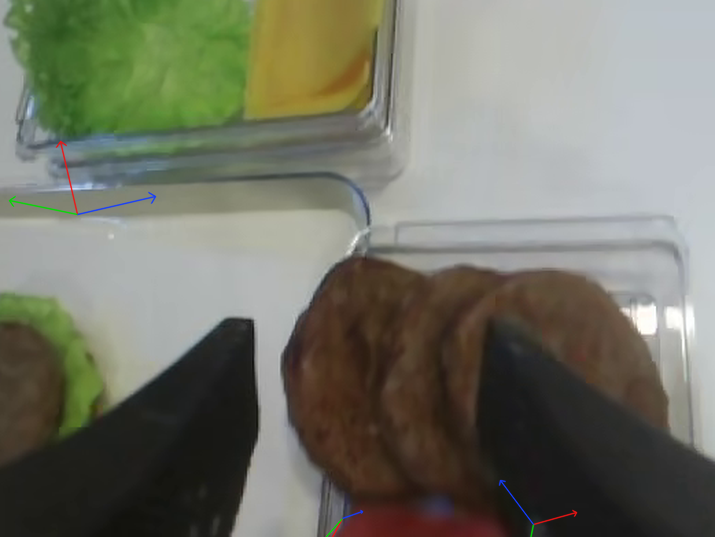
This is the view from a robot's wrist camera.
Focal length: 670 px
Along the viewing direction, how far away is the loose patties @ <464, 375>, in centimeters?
25.0 cm
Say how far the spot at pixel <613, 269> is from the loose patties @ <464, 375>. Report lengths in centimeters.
9.3 cm
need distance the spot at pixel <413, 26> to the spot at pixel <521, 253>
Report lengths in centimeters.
14.8 cm
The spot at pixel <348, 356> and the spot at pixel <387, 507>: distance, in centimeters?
5.8 cm
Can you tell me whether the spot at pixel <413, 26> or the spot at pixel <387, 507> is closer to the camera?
the spot at pixel <387, 507>
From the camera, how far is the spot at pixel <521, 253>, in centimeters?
30.6 cm
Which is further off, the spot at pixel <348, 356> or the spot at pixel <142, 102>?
the spot at pixel <142, 102>
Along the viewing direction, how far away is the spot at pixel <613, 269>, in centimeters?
29.3 cm
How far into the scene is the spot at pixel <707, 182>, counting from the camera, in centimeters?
29.5 cm
